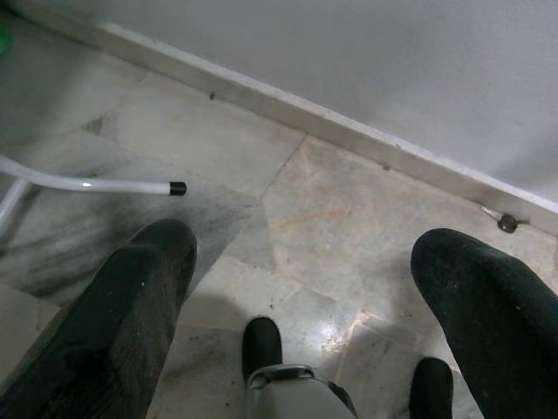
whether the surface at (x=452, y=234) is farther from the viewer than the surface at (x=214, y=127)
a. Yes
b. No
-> b.
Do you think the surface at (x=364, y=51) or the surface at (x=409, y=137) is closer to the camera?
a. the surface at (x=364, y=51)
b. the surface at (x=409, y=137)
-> a.
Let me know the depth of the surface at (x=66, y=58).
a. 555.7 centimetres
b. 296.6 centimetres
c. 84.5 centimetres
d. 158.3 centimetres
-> c.
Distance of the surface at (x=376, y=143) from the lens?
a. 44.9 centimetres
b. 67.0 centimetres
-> b.
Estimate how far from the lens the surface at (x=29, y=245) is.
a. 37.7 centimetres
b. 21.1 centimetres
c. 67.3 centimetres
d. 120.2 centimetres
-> c.
